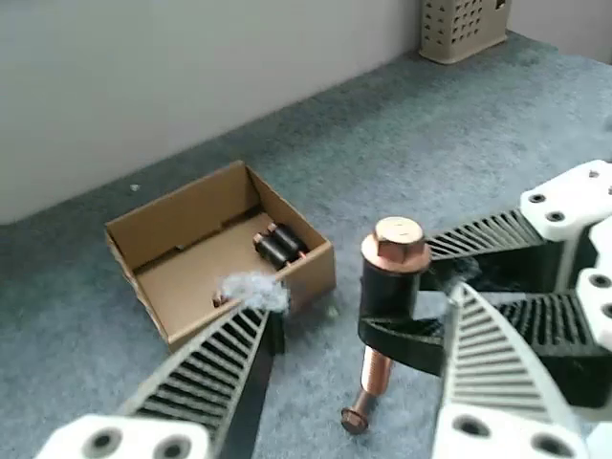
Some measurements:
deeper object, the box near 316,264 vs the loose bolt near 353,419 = the box
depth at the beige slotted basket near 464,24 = 637mm
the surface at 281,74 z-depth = 591mm
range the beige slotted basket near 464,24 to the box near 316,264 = 486mm
